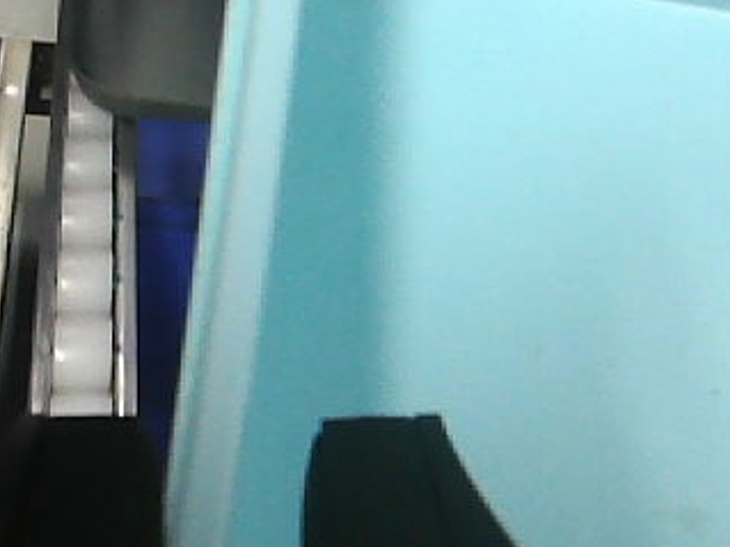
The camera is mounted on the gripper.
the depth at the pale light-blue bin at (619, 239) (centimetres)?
22.3 centimetres.
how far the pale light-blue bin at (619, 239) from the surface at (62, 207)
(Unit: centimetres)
31.1 centimetres.
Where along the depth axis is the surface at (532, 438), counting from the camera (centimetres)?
22.1 centimetres.
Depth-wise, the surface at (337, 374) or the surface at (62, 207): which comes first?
The surface at (337, 374).
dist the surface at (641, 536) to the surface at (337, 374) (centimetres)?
6.1 centimetres.
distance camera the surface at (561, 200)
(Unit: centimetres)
22.4 centimetres.
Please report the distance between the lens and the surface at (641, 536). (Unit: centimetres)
21.9 centimetres.
